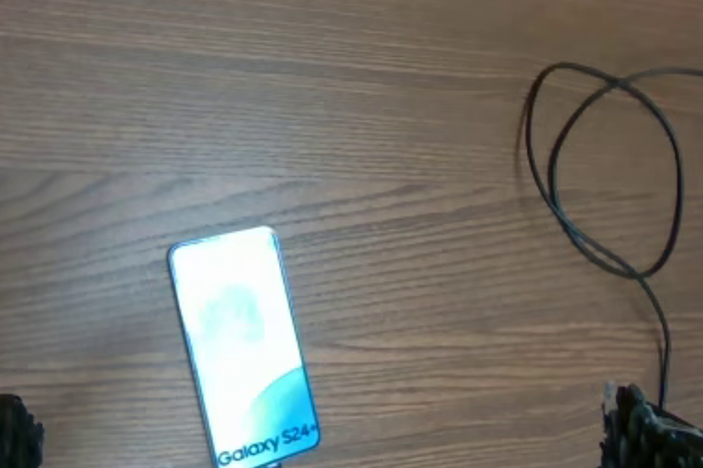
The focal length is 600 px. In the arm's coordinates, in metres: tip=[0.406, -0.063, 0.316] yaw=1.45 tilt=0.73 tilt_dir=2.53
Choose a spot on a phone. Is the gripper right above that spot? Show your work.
Phone: pixel (226, 267)
Spot straight below the gripper: (128, 345)
Error right in the picture ≈ 0.060 m
Error up in the picture ≈ 0.052 m
Picture right, in the arm's axes = (cos(yaw), sin(yaw)) = (cos(1.45), sin(1.45)) = (0.121, 0.993)
Picture up, in the arm's axes = (-sin(yaw), cos(yaw)) = (-0.993, 0.121)
Move = error right × picture right + error up × picture up = 0.060 × (0.121, 0.993) + 0.052 × (-0.993, 0.121) = (-0.044, 0.066) m
New position = tip + move = (0.406, -0.063) + (-0.044, 0.066) = (0.362, 0.003) m
Length of the move = √((-0.044)² + 0.066²) = 0.079 m
Lined up (within 0.02 m)? 0.079 ≥ 0.02, so no
